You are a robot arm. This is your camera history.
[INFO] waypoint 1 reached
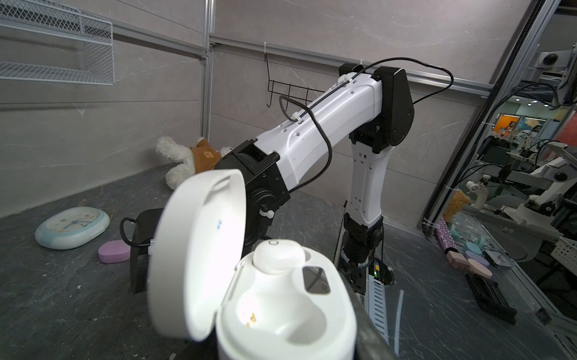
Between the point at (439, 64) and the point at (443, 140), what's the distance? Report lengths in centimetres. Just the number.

22

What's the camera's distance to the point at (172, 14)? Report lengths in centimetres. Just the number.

69

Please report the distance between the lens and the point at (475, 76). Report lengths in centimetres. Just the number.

60

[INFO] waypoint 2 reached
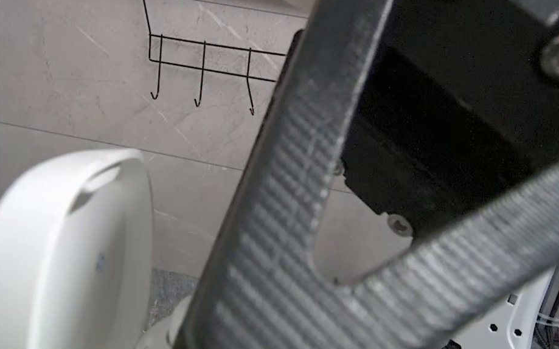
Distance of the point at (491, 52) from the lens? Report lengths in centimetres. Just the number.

7

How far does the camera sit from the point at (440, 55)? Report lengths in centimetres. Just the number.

7

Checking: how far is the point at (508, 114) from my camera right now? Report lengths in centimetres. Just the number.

7

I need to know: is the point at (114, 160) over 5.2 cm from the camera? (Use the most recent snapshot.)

Yes

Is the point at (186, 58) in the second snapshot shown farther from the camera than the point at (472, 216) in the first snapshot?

No

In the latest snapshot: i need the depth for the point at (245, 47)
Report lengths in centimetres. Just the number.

65

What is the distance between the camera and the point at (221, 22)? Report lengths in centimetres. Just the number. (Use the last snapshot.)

64

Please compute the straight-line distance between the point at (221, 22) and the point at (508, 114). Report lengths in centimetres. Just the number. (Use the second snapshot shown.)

63

